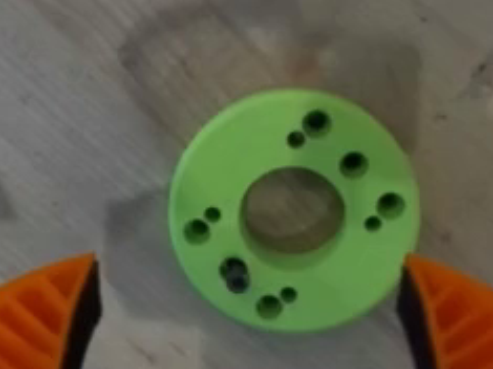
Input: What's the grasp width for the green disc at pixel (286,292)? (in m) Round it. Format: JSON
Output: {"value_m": 0.09}
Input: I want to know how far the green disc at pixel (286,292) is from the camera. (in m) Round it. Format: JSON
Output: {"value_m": 0.29}
